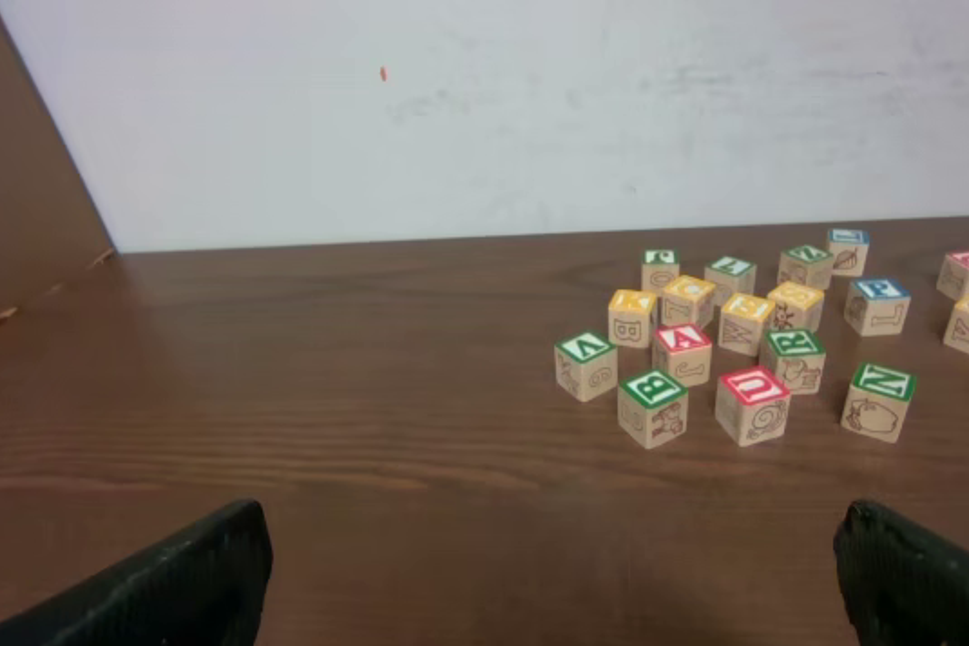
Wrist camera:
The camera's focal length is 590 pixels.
To line up with the wooden cube at 654,397, the gripper must shift right.
The side of the gripper that the block at 754,397 is on is the right.
The approach-axis offset between the TCP and the wooden cube at 654,397 is 8 inches.
In the gripper's forward direction, the gap from the tips to the block at 754,397 measures 8 inches.
